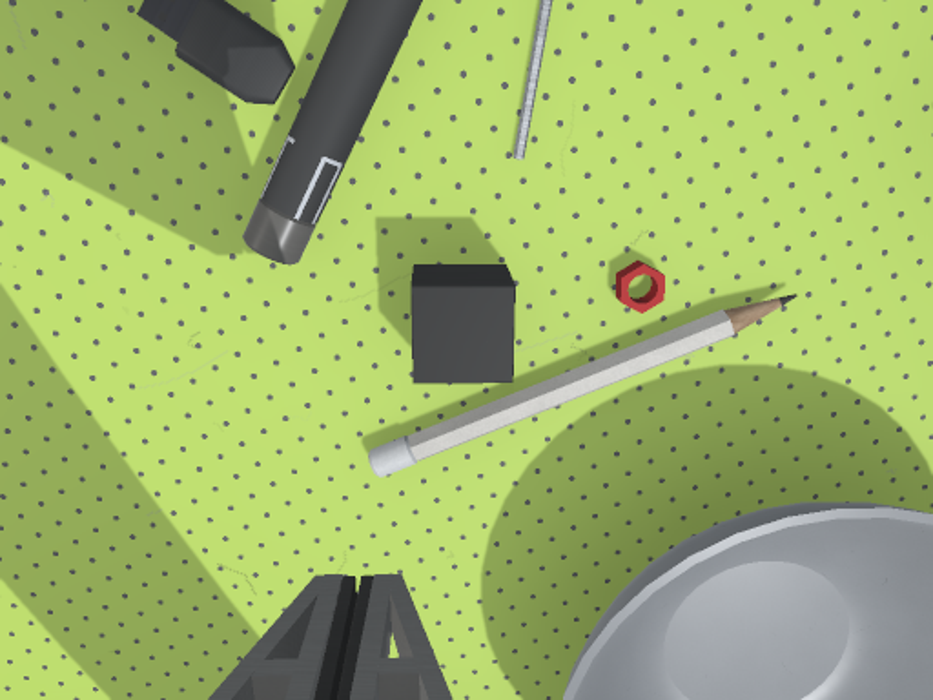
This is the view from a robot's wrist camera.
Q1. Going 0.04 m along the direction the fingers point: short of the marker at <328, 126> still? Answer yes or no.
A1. yes

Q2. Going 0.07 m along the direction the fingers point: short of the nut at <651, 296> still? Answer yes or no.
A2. yes

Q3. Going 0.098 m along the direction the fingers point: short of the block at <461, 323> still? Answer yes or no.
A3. no

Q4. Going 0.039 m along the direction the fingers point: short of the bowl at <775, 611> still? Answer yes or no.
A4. yes

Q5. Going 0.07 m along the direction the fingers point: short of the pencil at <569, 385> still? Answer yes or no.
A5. yes

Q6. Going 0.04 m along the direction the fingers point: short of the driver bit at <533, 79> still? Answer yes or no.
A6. yes

